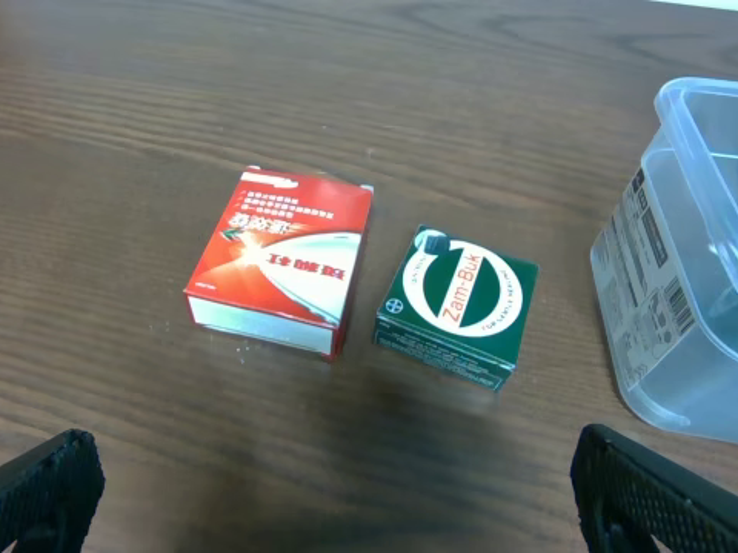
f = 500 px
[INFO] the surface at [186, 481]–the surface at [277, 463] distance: 37 mm.
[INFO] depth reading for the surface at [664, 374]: 200 mm.
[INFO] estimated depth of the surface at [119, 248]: 260 mm.
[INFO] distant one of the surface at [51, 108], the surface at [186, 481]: The surface at [51, 108].
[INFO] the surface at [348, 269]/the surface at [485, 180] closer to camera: The surface at [348, 269].
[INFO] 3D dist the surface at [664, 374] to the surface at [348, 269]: 133 mm.
